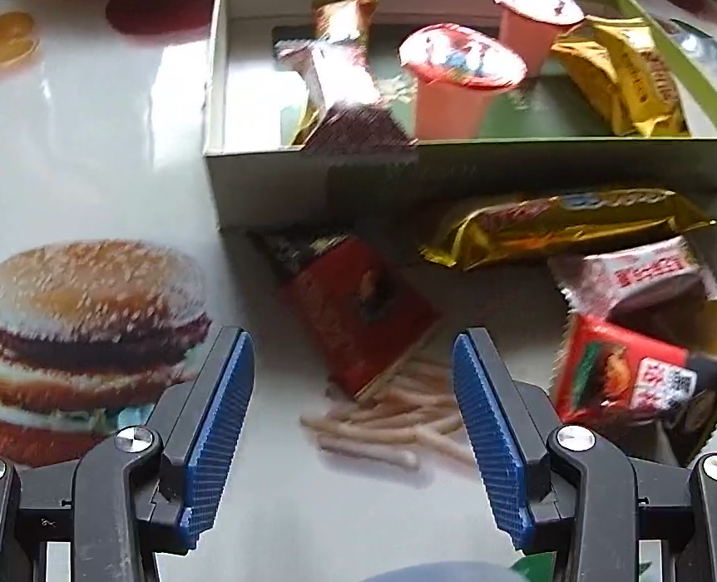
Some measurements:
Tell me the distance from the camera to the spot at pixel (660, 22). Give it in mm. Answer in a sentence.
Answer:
The spot at pixel (660, 22) sits about 310 mm away.
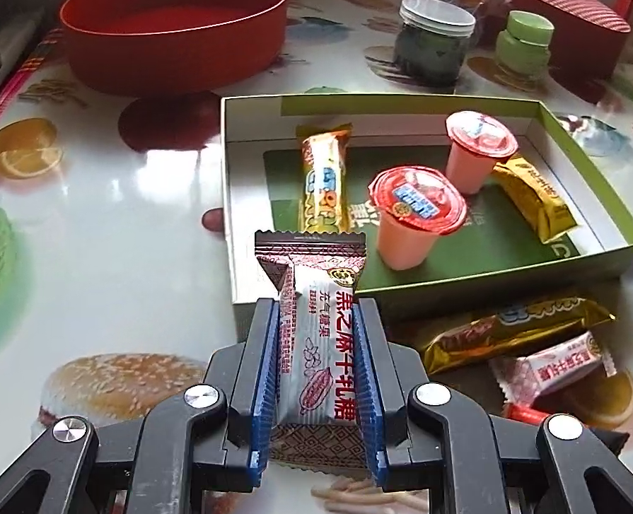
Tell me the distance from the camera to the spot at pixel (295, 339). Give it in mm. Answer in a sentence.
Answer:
The spot at pixel (295, 339) sits about 112 mm away.
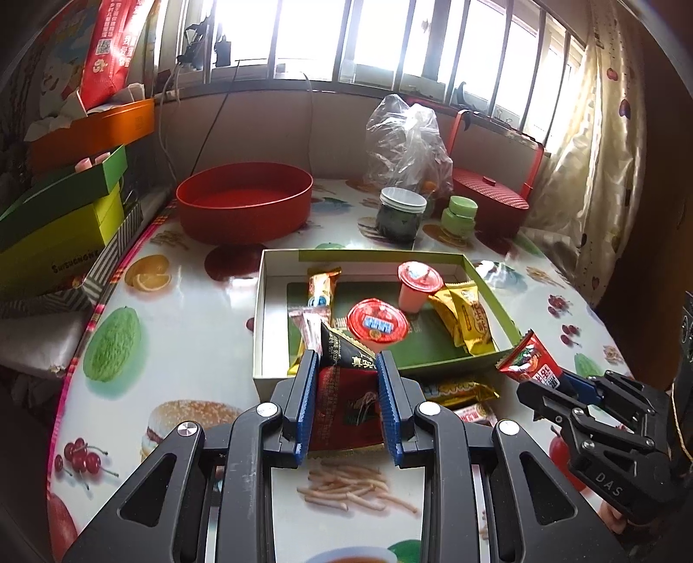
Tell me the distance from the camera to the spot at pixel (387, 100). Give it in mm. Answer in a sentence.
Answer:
The spot at pixel (387, 100) sits about 378 mm away.
